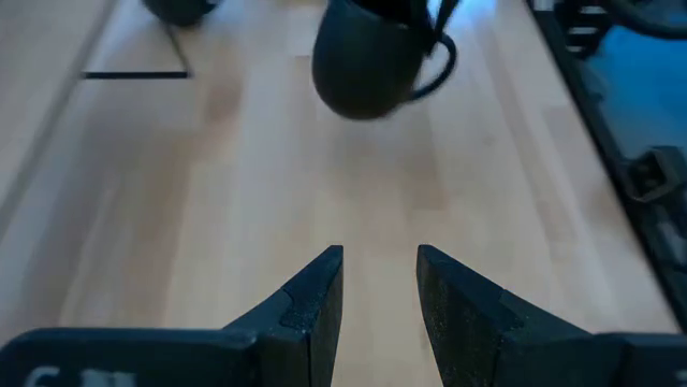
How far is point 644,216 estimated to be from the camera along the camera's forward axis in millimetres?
355

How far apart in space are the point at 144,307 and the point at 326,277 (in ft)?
1.028

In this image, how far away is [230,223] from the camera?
0.362m

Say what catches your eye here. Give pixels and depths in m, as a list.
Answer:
- black mug (365, 59): 0.278 m

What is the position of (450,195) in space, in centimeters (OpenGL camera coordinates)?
(11.2, 0.2, -37.6)

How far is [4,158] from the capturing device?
0.222 m

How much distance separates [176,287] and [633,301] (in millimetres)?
433

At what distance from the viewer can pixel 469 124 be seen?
424 mm

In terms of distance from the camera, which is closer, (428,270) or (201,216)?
(428,270)

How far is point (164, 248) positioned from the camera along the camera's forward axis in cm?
34.8

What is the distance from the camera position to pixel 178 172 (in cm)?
39.1

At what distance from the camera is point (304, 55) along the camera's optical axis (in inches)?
19.02

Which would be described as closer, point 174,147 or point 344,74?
point 344,74

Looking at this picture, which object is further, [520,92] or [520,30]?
[520,30]

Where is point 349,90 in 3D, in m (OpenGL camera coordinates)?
(0.002, 0.090, -0.296)

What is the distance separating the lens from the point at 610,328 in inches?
12.28

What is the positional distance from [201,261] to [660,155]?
0.463m

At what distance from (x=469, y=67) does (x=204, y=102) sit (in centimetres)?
35.5
